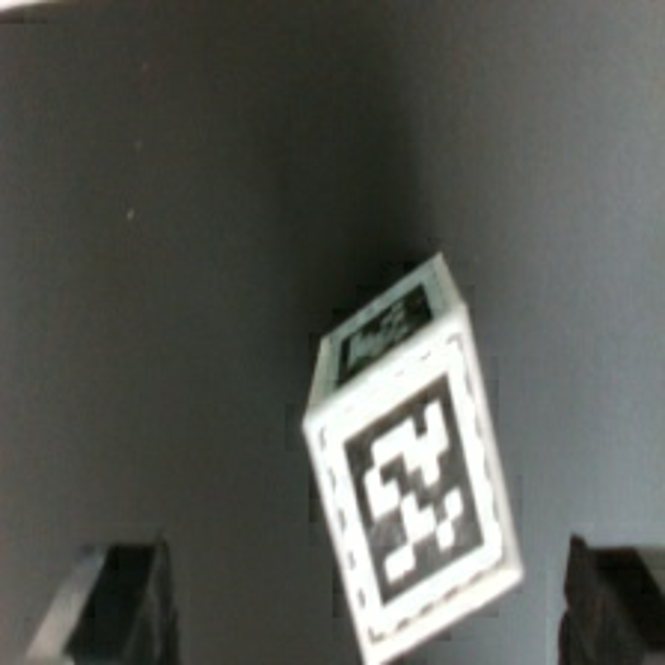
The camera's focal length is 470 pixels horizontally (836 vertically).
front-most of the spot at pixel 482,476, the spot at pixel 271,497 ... the spot at pixel 482,476
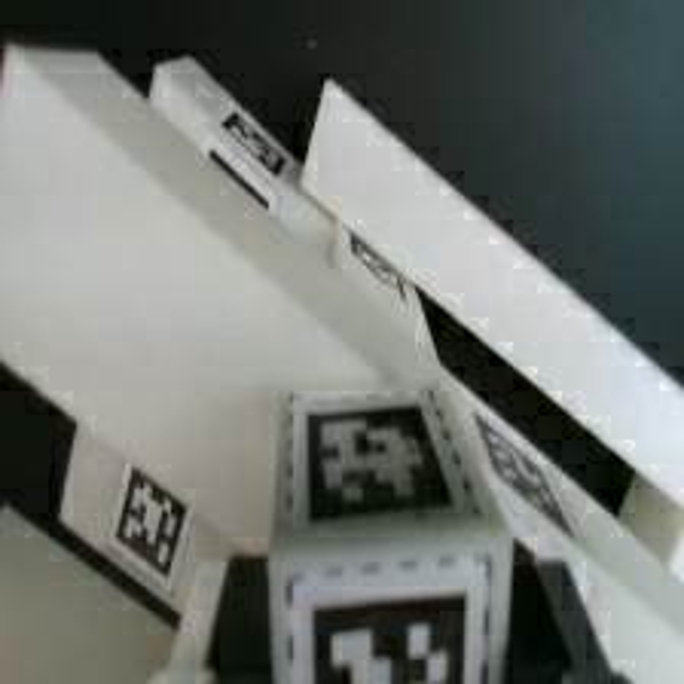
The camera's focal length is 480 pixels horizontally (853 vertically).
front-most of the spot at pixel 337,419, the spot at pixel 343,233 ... the spot at pixel 337,419
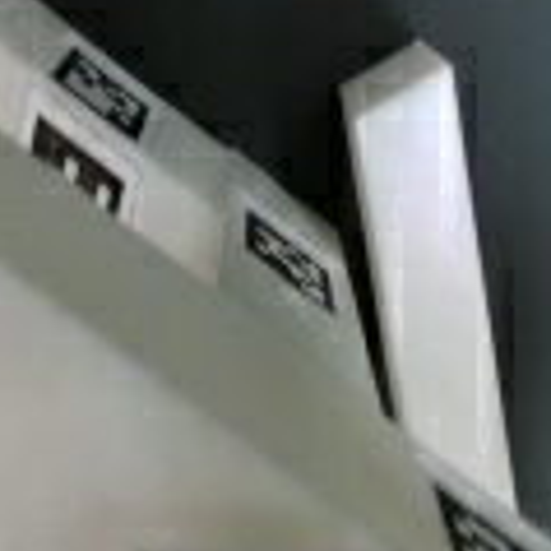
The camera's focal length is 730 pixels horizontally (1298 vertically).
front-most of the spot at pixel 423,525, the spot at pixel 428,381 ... the spot at pixel 423,525
